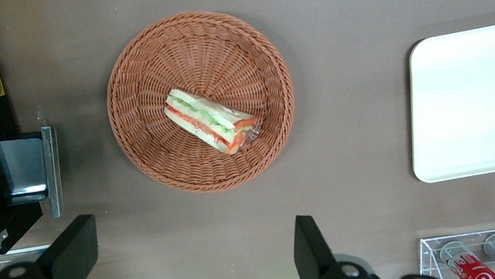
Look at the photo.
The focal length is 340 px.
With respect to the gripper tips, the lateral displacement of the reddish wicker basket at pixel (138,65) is 4.8 inches left.
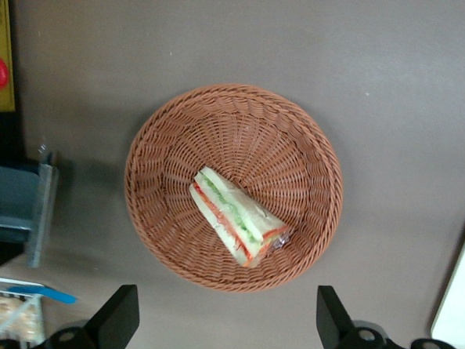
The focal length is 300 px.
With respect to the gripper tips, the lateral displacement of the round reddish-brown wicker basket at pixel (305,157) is 3.4 inches right.
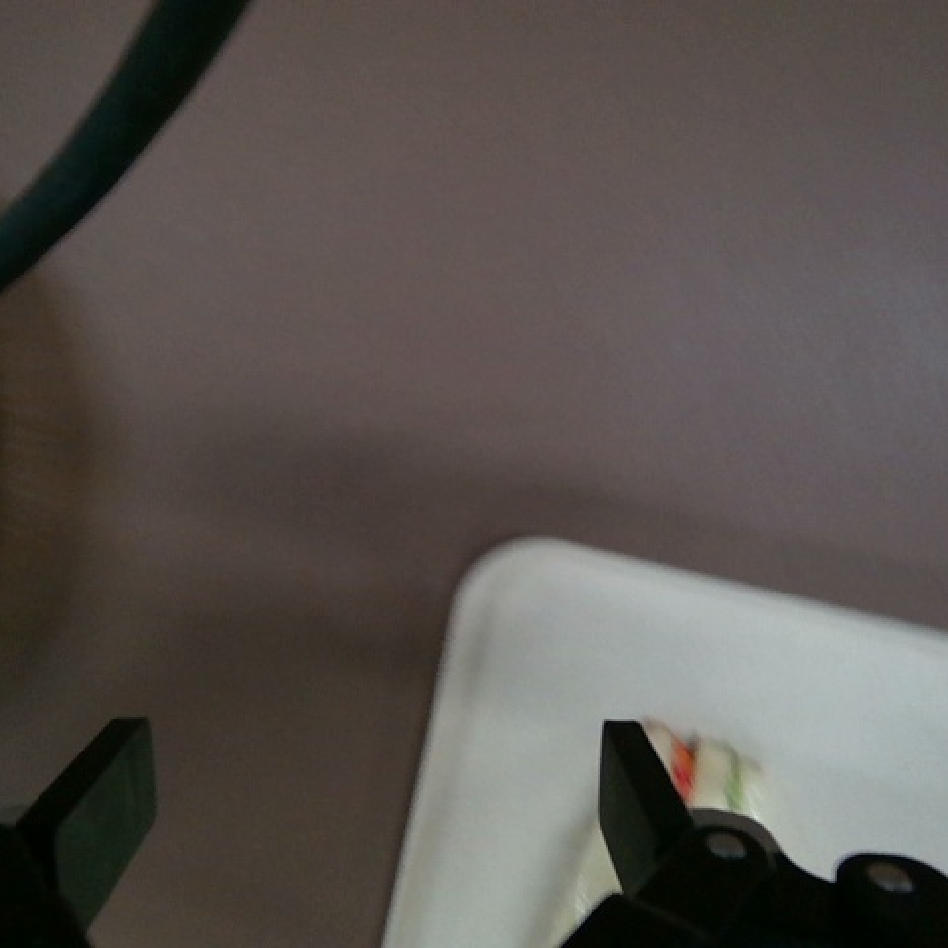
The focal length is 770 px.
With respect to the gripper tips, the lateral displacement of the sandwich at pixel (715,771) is 4.5 inches right.
